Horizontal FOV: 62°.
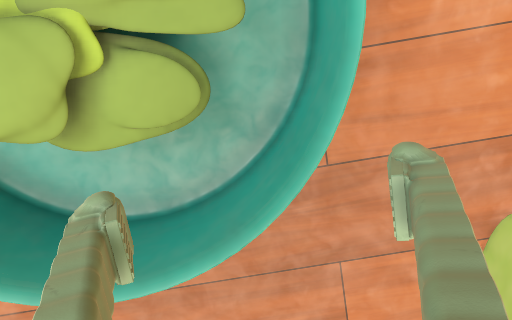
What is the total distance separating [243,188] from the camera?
0.484m

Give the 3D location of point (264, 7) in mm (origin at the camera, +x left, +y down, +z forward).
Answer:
(-10, -178, 492)

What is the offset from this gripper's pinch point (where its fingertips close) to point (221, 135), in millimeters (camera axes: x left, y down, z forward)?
(44, -53, 297)

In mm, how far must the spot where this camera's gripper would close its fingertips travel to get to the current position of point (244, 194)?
231

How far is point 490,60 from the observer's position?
20.34 inches

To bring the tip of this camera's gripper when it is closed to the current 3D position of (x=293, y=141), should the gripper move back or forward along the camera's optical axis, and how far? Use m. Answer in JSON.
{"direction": "forward", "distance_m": 0.202}

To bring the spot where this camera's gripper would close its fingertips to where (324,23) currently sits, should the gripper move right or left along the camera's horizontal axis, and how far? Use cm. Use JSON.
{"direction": "right", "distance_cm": 6.9}

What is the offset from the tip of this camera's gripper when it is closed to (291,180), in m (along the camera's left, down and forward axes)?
(-0.030, -0.005, 0.139)

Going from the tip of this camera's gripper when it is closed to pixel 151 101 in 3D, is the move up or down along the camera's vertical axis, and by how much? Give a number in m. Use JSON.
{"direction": "up", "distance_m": 0.079}

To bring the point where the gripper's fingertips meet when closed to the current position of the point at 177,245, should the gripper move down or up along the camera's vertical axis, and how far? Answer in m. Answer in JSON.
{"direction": "down", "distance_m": 0.067}

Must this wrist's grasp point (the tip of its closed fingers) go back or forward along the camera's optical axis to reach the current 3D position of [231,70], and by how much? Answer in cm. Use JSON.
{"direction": "forward", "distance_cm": 27.7}

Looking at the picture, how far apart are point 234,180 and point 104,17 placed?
24.4 centimetres

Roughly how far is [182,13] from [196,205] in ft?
0.800

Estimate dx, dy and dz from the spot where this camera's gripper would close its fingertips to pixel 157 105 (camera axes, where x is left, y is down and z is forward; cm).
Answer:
(9.7, -7.6, 17.9)

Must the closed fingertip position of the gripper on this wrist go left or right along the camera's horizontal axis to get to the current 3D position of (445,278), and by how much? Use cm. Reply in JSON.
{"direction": "right", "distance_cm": 4.8}

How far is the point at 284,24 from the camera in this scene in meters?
0.497

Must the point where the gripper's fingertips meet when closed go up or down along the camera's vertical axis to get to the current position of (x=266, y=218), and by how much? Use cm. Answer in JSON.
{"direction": "down", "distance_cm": 2.9}

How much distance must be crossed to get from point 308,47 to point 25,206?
0.399 metres

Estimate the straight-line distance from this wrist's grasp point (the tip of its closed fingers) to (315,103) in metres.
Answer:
0.202

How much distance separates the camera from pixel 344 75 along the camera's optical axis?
1.136 feet
